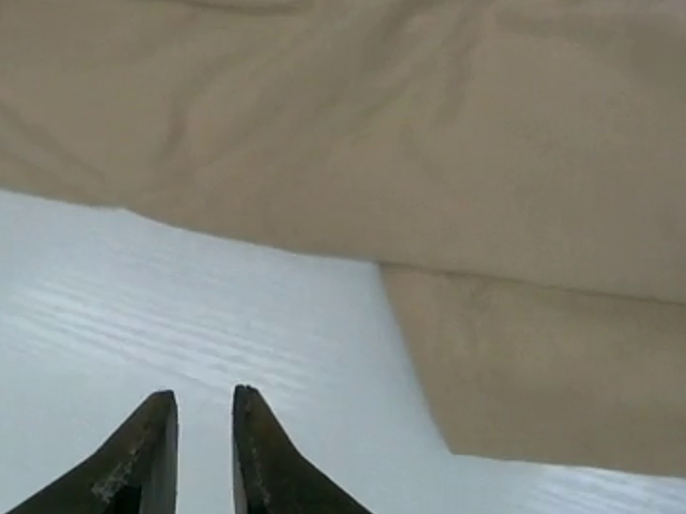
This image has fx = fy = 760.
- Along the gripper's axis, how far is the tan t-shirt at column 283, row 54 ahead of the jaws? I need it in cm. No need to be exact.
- The along-axis distance from the fingertips to the tan t-shirt at column 283, row 54 works out to 19 centimetres.
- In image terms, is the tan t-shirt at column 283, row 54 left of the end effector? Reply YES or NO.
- NO
